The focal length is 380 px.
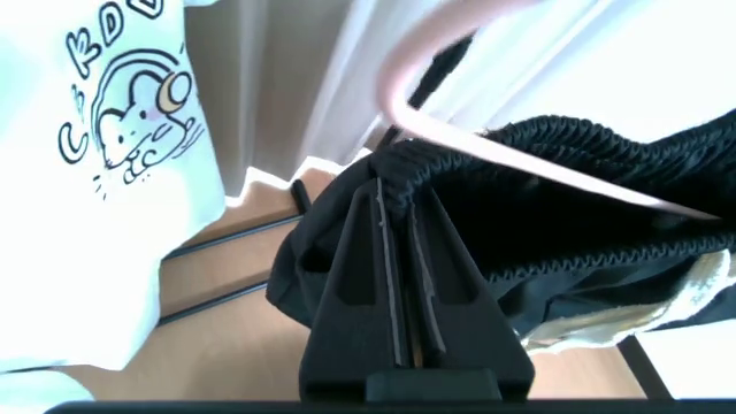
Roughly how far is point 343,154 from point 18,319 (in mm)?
1021

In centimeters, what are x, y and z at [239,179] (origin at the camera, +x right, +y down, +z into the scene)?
(-34.2, -7.4, 101.9)

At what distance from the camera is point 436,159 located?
0.122m

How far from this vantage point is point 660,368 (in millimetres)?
1253

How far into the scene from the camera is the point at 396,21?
747mm

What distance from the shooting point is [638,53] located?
43.43 inches

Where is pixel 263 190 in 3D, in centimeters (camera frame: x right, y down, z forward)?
(-32.5, -5.3, 119.7)

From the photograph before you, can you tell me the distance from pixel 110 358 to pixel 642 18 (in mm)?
1459

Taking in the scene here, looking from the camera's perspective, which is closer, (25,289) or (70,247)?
(25,289)

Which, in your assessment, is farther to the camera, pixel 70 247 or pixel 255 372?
pixel 255 372

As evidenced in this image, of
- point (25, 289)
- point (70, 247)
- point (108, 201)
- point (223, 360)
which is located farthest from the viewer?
point (223, 360)

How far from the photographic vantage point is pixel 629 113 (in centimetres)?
117.1

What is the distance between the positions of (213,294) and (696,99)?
1449mm

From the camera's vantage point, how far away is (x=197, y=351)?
96.7 centimetres

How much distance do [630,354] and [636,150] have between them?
1608 millimetres

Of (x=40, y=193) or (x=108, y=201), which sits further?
(x=108, y=201)

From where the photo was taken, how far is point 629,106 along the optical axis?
116.5 centimetres

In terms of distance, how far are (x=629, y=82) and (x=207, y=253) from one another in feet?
4.503

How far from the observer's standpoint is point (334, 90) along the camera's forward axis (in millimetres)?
957

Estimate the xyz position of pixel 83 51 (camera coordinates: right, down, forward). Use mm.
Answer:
(-217, -120, 284)

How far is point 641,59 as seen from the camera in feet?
3.615

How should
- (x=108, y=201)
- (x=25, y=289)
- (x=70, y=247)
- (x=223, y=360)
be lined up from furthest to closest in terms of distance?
1. (x=223, y=360)
2. (x=108, y=201)
3. (x=70, y=247)
4. (x=25, y=289)
